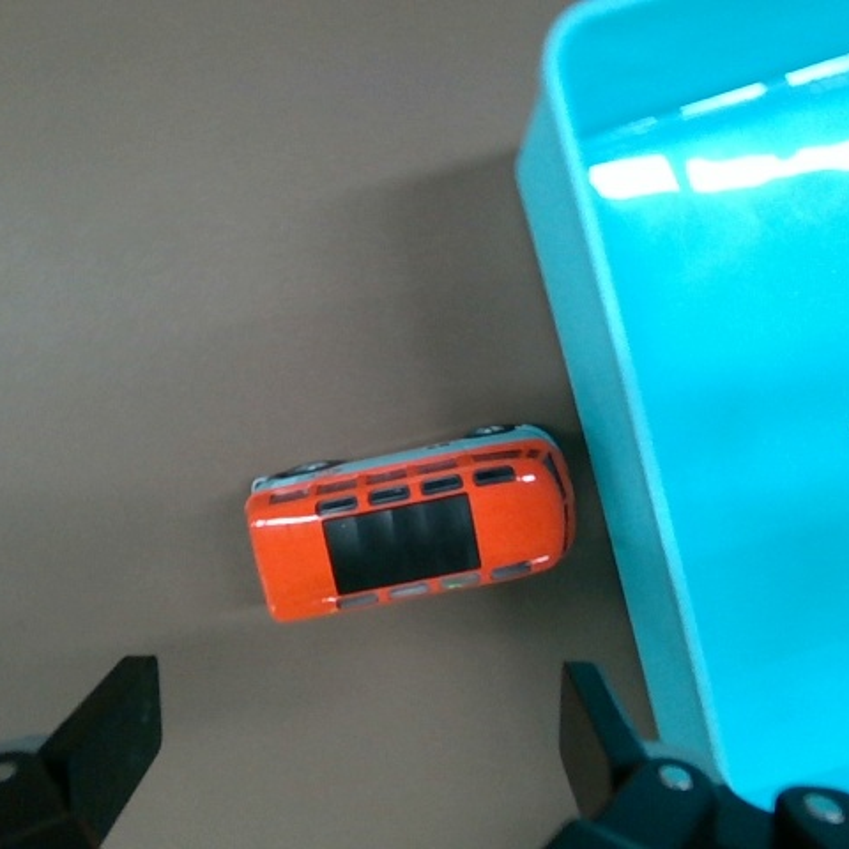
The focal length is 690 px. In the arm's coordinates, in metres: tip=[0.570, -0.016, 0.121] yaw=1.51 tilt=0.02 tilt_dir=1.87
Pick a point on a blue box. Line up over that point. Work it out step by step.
Blue box: at (747, 172)
Going straight down, the gripper lands at: (373, 580)
Gap right in the image ≈ 0.150 m
Gap up in the image ≈ 0.148 m
Image right, in the arm's axes = (cos(yaw), sin(yaw)) = (cos(1.51), sin(1.51)) = (0.061, 0.998)
Image up, in the arm's axes = (-sin(yaw), cos(yaw)) = (-0.998, 0.061)
Move = gap right × image right + gap up × image up = 0.150 × (0.061, 0.998) + 0.148 × (-0.998, 0.061) = (-0.139, 0.159) m
Goal = tip + move = (0.570, -0.016) + (-0.139, 0.159) = (0.431, 0.143) m
Length of the move = √((-0.139)² + 0.159²) = 0.211 m
Lined up before moving (within 0.02 m)? 0.211 ≥ 0.02, so no
